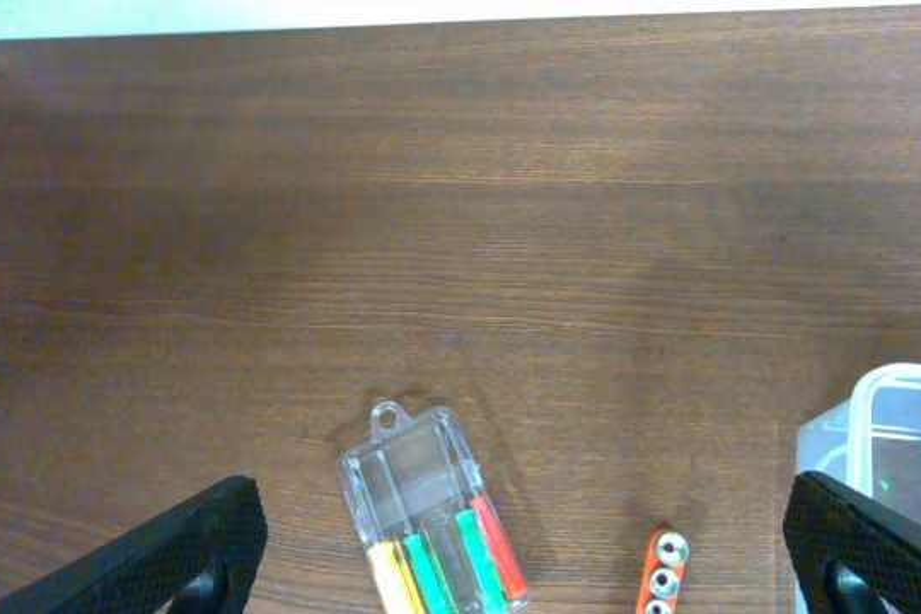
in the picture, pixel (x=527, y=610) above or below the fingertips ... below
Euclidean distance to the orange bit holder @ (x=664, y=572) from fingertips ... 0.224 m
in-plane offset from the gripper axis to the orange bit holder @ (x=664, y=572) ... right: 0.070 m, down: 0.173 m
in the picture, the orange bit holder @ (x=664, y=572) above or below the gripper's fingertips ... below
